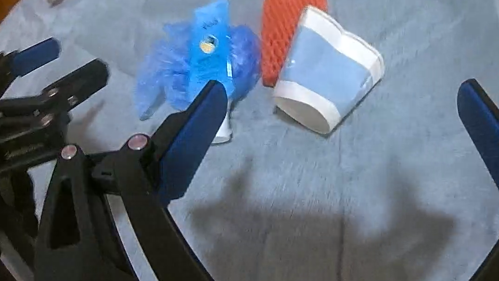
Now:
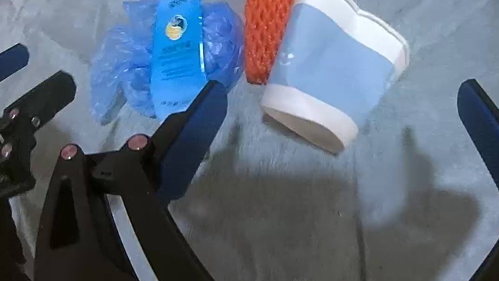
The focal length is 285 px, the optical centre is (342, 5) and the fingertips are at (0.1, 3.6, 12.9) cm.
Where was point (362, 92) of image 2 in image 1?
[344, 89]
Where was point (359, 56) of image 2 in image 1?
[343, 65]
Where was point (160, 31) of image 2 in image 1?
[196, 47]
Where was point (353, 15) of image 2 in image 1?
[339, 35]
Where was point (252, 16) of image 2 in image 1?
[267, 36]
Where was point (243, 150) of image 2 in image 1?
[257, 137]
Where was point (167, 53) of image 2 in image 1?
[201, 63]
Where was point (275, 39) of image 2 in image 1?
[284, 53]
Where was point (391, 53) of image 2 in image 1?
[367, 63]
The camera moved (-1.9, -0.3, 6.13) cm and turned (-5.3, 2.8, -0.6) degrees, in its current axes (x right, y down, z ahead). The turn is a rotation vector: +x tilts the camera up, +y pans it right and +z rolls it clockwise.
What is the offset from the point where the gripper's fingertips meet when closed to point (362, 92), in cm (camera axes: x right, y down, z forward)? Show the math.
Match in image 1: (344, 89)
Lens distortion: small
Corrected for the turn = (344, 89) rotated by (5.3, -2.8, 0.6) degrees = (329, 61)
Parallax in x = 329 - 362 = -33 px
Pixels from centre = 329 - 342 = -13 px
Depth = (focal length × move right - pixels from centre × move ahead) / parallax = (285 × (-1.9) - (-13) × 6.13) / (-33) = (-541.5 - (-79.69)) / (-33) = -461.81 / (-33) = 14.0 cm
Right of the camera = (x - centre x) × depth / focal length = (362 - 342) × 14.0 / 285 = 1.0 cm
Down from the camera = (y - centre y) × depth / focal length = (92 - 5) × 14.0 / 285 = 4.3 cm
Offset = (right, down, depth) - fingertips = (1.0, 4.3, 14.0) - (0.1, 3.6, 12.9) = (0.9, 0.7, 1.1) cm
Would the fingertips close on that exact spot? maybe
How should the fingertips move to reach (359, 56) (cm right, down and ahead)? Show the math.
Match in image 1: (343, 65)
Lens distortion: small
Corrected for the turn = (343, 65) rotated by (5.3, -2.8, 0.6) degrees = (329, 38)
Parallax in x = 329 - 359 = -30 px
Pixels from centre = 329 - 342 = -13 px
Depth = (focal length × move right - pixels from centre × move ahead) / parallax = (285 × (-1.9) - (-13) × 6.13) / (-30) = (-541.5 - (-79.69)) / (-30) = -461.81 / (-30) = 15.4 cm
Right of the camera = (x - centre x) × depth / focal length = (359 - 342) × 15.4 / 285 = 0.9 cm
Down from the camera = (y - centre y) × depth / focal length = (56 - 5) × 15.4 / 285 = 2.8 cm
Offset = (right, down, depth) - fingertips = (0.9, 2.8, 15.4) - (0.1, 3.6, 12.9) = (0.8, -0.8, 2.5) cm
Would the fingertips close on that exact spot? no
